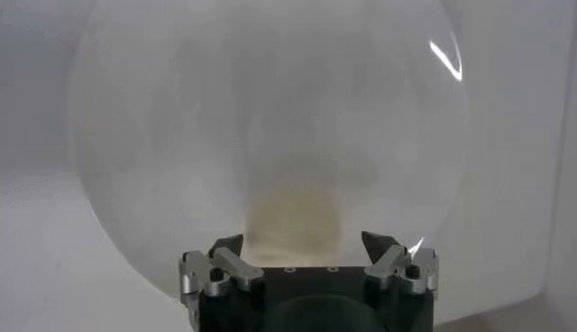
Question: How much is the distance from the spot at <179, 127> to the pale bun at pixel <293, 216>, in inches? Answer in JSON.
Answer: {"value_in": 4.7}

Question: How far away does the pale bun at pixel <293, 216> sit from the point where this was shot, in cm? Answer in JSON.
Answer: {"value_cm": 26.2}

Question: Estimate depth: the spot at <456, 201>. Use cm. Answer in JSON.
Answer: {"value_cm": 31.1}

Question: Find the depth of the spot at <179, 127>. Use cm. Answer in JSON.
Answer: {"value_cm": 22.5}

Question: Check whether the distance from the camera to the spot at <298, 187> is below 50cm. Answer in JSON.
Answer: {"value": true}

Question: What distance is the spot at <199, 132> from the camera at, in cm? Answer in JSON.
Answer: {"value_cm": 22.9}

